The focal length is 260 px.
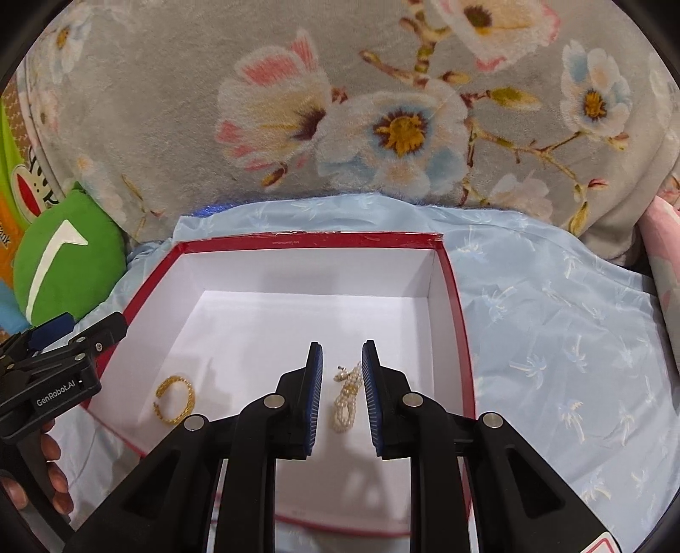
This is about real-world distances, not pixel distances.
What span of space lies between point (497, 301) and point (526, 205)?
20.8cm

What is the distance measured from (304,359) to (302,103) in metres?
0.303

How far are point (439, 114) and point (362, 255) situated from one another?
0.686ft

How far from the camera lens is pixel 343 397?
0.221 m

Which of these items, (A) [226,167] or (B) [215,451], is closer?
(B) [215,451]

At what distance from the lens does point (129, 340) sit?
21.8 cm

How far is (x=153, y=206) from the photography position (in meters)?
0.391

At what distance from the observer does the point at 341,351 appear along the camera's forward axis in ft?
0.872

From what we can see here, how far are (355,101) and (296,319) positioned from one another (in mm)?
275

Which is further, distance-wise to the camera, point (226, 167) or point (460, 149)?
point (226, 167)

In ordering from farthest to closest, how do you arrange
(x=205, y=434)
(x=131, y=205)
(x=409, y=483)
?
(x=131, y=205) → (x=409, y=483) → (x=205, y=434)

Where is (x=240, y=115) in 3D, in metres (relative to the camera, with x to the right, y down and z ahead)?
(-0.134, -0.227, 0.278)

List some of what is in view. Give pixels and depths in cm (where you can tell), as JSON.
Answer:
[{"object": "pale blue cloth", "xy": [553, 340], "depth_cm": 23.1}, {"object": "box", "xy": [298, 240], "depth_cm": 27.3}, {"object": "ring", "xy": [174, 404]}]

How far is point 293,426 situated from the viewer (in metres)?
0.069

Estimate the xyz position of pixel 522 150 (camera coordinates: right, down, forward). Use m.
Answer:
(0.256, -0.191, 0.271)

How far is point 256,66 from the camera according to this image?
22.1 centimetres

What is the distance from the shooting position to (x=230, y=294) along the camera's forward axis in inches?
13.61

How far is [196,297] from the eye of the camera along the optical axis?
1.111ft
